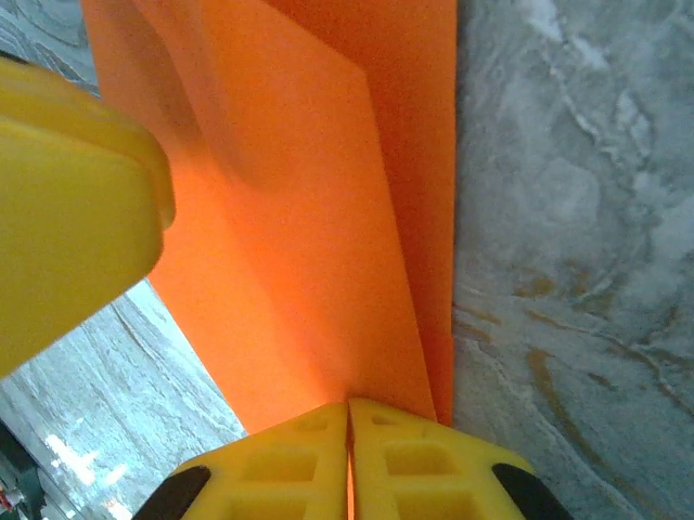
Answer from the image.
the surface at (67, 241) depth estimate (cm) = 5
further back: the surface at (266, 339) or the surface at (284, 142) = surface at (266, 339)
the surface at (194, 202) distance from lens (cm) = 10
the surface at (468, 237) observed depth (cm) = 7
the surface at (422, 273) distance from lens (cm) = 7
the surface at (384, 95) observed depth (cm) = 6
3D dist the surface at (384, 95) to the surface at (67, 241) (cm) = 5
